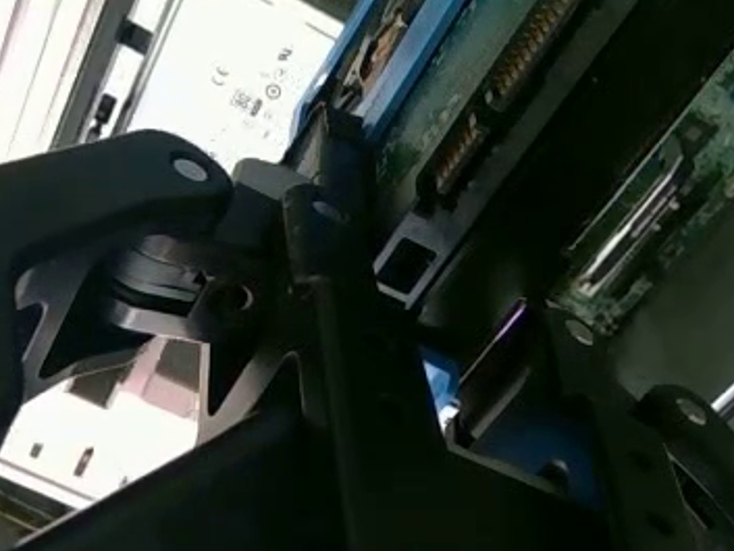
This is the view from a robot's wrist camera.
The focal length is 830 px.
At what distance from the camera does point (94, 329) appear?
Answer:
0.104m.
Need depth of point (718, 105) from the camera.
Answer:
0.480m.
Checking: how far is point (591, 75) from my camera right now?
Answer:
0.116m.
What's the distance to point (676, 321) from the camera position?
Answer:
0.499m.
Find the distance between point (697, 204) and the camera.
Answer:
0.512m.
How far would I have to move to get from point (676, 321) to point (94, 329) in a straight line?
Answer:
0.453m.
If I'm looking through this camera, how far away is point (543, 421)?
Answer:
0.112m.
